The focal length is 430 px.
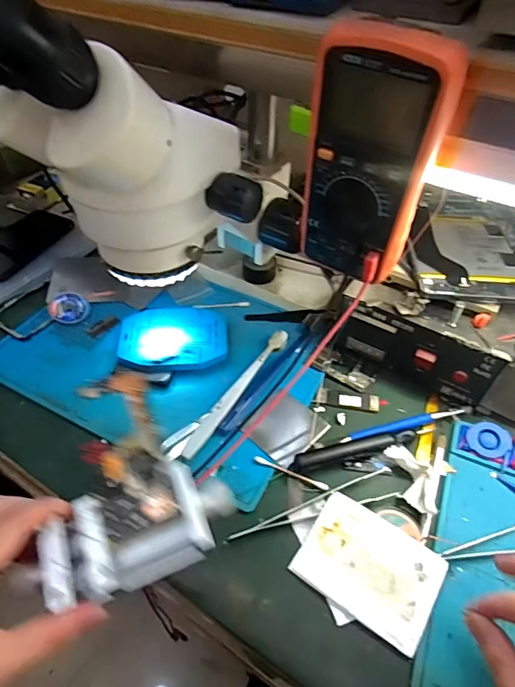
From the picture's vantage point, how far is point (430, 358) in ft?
1.389

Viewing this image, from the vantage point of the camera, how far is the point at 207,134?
29.4 cm

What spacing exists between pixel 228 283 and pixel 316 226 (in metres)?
0.217

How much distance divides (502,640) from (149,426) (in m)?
0.268

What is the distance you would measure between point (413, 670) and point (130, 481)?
23.5 centimetres

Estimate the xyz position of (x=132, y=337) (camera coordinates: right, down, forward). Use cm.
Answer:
(-14.0, -0.6, 48.1)

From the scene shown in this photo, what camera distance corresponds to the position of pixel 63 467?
0.397m

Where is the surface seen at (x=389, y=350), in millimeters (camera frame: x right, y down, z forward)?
(138, 7, 452)

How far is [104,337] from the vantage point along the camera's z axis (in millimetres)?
510

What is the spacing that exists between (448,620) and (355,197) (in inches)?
12.73

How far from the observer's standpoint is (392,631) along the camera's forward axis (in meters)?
0.313

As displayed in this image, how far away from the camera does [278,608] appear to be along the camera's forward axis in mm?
325

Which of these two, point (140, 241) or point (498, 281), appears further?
point (498, 281)

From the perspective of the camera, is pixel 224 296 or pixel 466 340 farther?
pixel 224 296

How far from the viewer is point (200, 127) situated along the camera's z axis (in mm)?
286

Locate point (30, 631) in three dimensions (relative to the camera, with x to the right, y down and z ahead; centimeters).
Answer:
(-12.6, 16.0, 24.0)

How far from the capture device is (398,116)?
274 mm

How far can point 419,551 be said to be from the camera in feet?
1.122

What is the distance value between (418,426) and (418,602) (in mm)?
158

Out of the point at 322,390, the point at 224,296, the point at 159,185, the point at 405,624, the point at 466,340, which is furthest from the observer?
the point at 224,296

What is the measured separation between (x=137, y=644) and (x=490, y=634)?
0.894 metres

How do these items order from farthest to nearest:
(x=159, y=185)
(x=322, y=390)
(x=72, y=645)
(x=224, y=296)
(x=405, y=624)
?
(x=72, y=645)
(x=224, y=296)
(x=322, y=390)
(x=405, y=624)
(x=159, y=185)
